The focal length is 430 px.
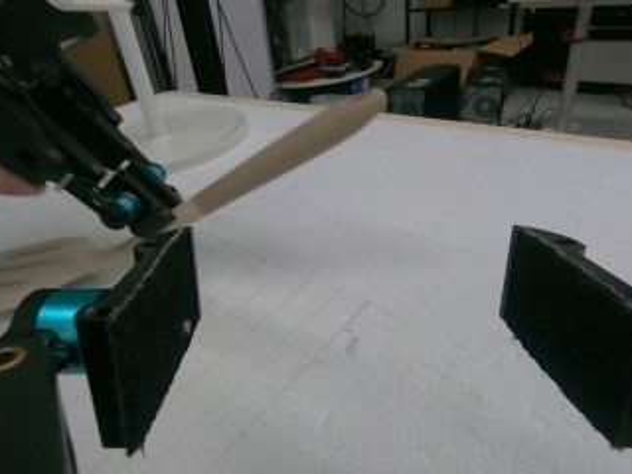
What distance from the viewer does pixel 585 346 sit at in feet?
0.26

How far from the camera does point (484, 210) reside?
296mm

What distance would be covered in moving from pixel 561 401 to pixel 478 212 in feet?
0.49

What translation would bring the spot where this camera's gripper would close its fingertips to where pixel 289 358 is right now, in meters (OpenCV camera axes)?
(-0.019, 0.052, 0.092)

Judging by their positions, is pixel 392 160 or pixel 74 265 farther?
pixel 392 160

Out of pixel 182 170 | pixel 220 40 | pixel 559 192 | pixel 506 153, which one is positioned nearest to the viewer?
pixel 559 192

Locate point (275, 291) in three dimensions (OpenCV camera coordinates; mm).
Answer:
(-24, 31, 249)

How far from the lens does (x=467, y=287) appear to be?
23.2 centimetres

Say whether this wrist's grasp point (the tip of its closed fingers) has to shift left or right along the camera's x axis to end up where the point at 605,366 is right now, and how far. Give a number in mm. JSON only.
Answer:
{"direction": "right", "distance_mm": 42}

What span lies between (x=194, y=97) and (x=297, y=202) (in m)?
0.45

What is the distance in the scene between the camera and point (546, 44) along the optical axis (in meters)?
2.50

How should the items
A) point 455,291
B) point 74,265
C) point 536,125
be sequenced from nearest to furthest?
point 455,291
point 74,265
point 536,125

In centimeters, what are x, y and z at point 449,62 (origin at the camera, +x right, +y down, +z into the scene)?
(74.3, -97.7, 240.6)

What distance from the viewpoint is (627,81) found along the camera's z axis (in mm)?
1543

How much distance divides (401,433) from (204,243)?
18.9 cm

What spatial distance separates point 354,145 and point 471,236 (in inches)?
7.31

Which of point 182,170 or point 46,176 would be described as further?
point 182,170

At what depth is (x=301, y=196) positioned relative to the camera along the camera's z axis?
0.35 metres

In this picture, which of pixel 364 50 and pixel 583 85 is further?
pixel 364 50

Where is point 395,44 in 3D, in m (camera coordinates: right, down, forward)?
(0.615, -1.485, 3.312)

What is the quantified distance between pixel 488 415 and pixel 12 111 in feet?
0.78

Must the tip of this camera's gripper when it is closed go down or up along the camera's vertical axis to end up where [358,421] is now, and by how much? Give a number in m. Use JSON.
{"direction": "down", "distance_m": 0.068}

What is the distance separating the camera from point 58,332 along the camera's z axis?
7.2 centimetres

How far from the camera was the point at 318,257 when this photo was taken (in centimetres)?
27.1

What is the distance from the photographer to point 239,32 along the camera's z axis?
2346 mm

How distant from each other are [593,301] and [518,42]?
286.0 centimetres

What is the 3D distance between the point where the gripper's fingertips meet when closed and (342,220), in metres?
0.20
